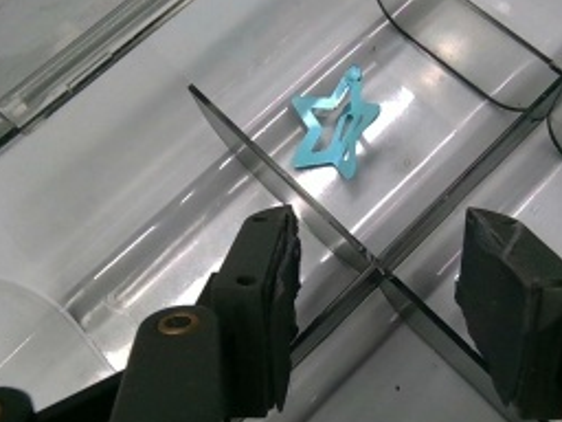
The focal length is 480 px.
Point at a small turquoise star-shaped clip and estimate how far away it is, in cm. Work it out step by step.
Position in the image: (361, 113)
Opposite edges: (304, 124), (372, 122)
Size in the image = sqrt((372 - 304)**2 + (124 - 122)**2) = 68 px
True size ~ 1.8 cm
Distance = focal length * true size / size in the image = 480 * 1.8 / 68 = 12.7 cm
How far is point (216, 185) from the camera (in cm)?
12.7
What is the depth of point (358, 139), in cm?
12.8
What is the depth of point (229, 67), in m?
0.14
